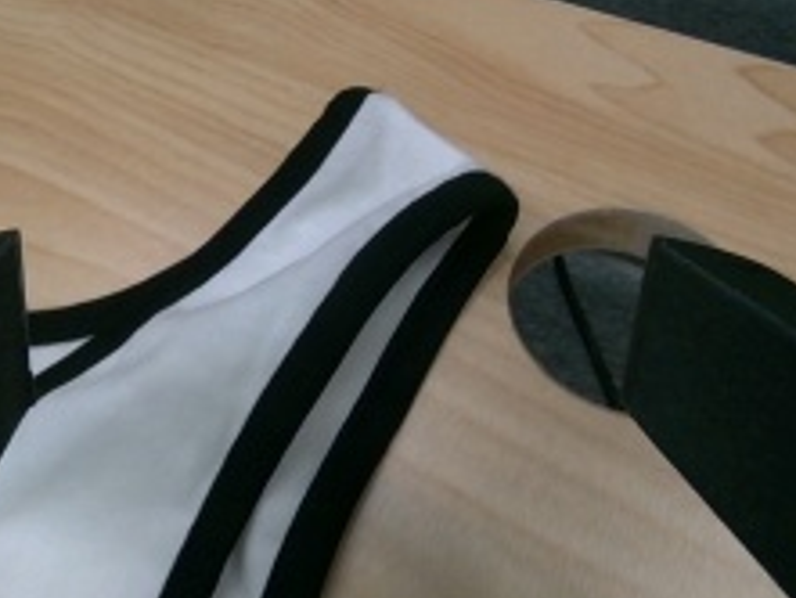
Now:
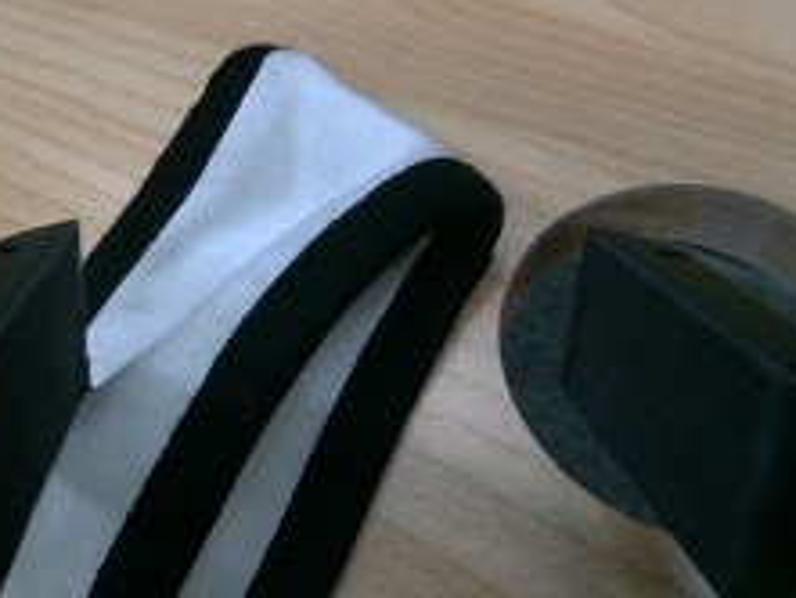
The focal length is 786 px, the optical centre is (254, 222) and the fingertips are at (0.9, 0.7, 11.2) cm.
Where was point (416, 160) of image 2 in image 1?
[466, 170]
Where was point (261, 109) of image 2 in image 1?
[364, 129]
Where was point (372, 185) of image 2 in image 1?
[435, 184]
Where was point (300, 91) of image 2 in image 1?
[389, 121]
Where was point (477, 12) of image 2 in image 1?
[501, 84]
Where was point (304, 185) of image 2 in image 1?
[388, 181]
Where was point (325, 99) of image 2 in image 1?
[405, 127]
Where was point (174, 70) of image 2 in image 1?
[284, 100]
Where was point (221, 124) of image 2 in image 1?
[334, 136]
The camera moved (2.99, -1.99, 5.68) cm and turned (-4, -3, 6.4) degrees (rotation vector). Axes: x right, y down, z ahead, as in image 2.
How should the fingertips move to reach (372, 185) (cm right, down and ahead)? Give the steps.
In image 1: (435, 184)
Lens distortion: small
With the camera's turn undone = (435, 184) rotated by (4, 3, -6.4) degrees = (472, 105)
Shift in x = 472 − 372 = 100 px
Pixels from centre = 472 − 254 = 218 px
Depth = (focal length × move right − pixels from centre × move ahead) / shift = (786 × 2.99 − 218 × 5.68) / 100 = (2350.14 − 1238.24) / 100 = 1111.9 / 100 = 11.1 cm
Right of the camera = (x − centre x) × depth / focal length = (372 − 254) × 11.1 / 786 = 1.7 cm
Down from the camera = (y − centre y) × depth / focal length = (185 − 222) × 11.1 / 786 = -0.5 cm
Offset = (right, down, depth) − fingertips = (1.7, -0.5, 11.1) − (0.9, 0.7, 11.2) = (0.8, -1.2, -0.1) cm
Between the fingers? maybe
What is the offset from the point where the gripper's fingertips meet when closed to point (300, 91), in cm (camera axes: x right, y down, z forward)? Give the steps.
In image 1: (389, 121)
Lens distortion: small
With the camera's turn undone = (389, 121) rotated by (4, 3, -6.4) degrees = (418, 46)
Shift in x = 418 − 300 = 118 px
Pixels from centre = 418 − 254 = 164 px
Depth = (focal length × move right − pixels from centre × move ahead) / shift = (786 × 2.99 − 164 × 5.68) / 118 = (2350.14 − 931.52) / 118 = 1418.62 / 118 = 12.0 cm
Right of the camera = (x − centre x) × depth / focal length = (300 − 254) × 12.0 / 786 = 0.7 cm
Down from the camera = (y − centre y) × depth / focal length = (91 − 222) × 12.0 / 786 = -2.0 cm
Offset = (right, down, depth) − fingertips = (0.7, -2.0, 12.0) − (0.9, 0.7, 11.2) = (-0.2, -2.7, 0.8) cm
Between the fingers? no
